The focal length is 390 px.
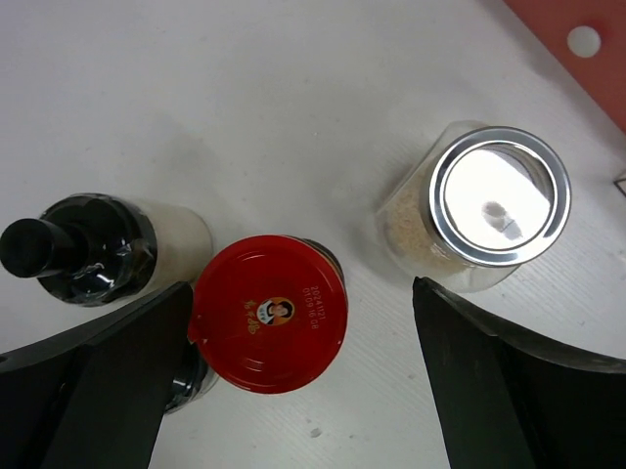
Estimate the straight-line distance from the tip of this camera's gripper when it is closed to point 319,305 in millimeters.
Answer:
13

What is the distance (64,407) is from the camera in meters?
0.074

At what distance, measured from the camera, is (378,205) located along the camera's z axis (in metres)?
0.290

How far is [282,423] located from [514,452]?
246 millimetres

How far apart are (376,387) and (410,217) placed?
0.135 m

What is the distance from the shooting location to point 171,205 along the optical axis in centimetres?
28.2

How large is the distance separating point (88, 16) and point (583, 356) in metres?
0.384

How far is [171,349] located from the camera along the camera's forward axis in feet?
0.423

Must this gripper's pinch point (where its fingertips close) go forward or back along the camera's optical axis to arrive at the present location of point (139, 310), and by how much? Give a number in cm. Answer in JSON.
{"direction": "back", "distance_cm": 4.0}

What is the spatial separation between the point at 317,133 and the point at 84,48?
0.655 feet

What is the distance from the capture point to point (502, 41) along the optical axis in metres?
0.285

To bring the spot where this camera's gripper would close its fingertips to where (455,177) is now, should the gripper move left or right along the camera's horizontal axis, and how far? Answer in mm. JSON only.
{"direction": "right", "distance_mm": 73}

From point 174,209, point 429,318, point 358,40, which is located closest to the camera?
point 429,318

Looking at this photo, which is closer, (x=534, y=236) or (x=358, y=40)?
(x=534, y=236)

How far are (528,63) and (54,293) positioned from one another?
341 millimetres

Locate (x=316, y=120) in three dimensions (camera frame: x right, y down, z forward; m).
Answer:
(0.001, -0.088, 0.293)

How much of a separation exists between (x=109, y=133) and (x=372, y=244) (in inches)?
8.80

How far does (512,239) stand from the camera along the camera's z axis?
7.26 inches

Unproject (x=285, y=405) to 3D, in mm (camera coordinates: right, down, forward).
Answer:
(-22, 127, 290)

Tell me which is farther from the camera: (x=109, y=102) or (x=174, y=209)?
(x=109, y=102)

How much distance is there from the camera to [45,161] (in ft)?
1.002

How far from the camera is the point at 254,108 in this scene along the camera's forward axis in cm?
29.6

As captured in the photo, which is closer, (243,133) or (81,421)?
(81,421)

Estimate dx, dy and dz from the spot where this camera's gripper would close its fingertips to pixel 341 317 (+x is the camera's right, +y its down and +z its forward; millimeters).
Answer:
(16, 13, 8)

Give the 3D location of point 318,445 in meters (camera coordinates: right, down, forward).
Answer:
(0.003, 0.156, 0.289)

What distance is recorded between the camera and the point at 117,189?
30.1cm

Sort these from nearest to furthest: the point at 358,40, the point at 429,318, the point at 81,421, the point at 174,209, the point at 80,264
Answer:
1. the point at 81,421
2. the point at 429,318
3. the point at 80,264
4. the point at 174,209
5. the point at 358,40
